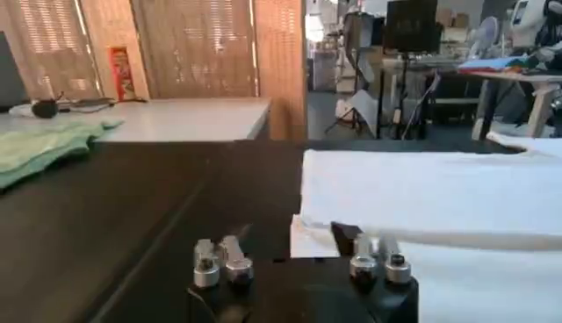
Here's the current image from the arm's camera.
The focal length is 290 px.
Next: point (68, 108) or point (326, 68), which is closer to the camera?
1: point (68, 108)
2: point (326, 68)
1
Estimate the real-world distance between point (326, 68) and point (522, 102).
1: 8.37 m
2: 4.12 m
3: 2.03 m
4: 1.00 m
2
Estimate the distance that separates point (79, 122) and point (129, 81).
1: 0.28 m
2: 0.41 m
2
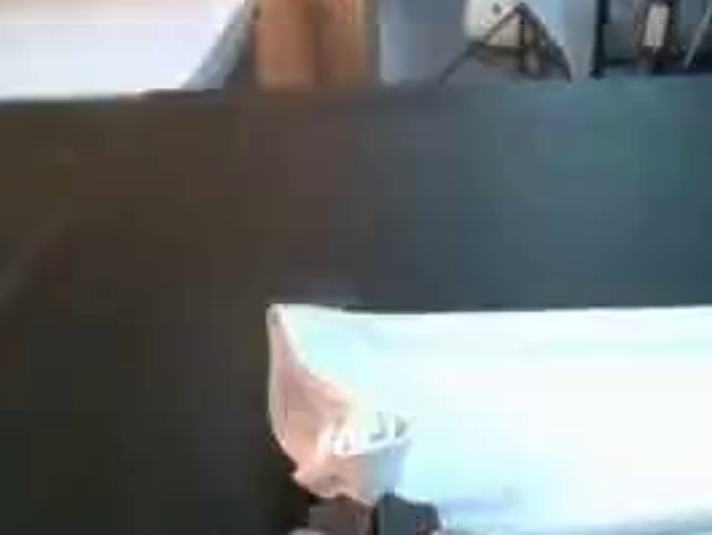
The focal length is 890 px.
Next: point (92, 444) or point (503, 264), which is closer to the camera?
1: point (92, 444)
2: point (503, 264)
1
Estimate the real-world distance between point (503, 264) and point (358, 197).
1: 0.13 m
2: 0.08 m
2
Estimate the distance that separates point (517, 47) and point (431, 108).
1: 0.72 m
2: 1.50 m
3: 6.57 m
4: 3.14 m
4
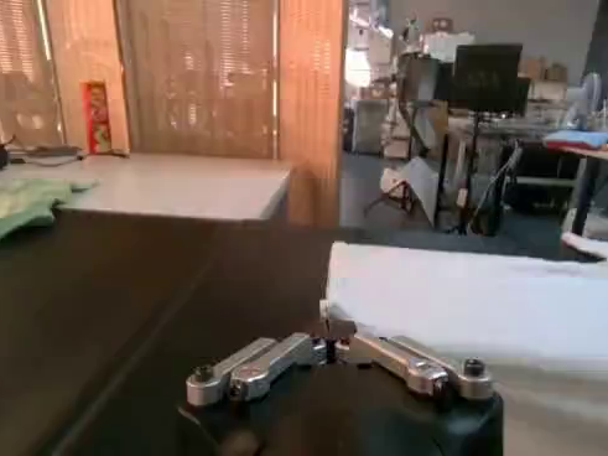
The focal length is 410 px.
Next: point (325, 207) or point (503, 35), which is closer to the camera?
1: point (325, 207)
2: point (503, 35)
1
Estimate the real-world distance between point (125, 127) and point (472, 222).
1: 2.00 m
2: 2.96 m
1
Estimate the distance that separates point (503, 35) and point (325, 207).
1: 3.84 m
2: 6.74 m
2
